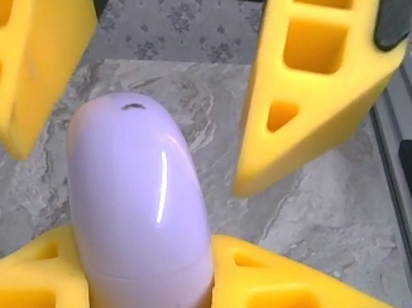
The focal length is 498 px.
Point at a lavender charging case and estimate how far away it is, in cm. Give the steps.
Location: (139, 244)
Opposite edges: (77, 247), (206, 221)
Size in pixels = √((206 − 77)² + (247 − 221)²) = 132 px
Physical size ≈ 1.9 cm
Distance from the camera = focal length × physical size ÷ size in pixels = 498 × 1.9 ÷ 132 = 7.2 cm
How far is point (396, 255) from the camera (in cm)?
41.9
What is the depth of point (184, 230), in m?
0.069
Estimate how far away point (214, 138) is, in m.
0.563
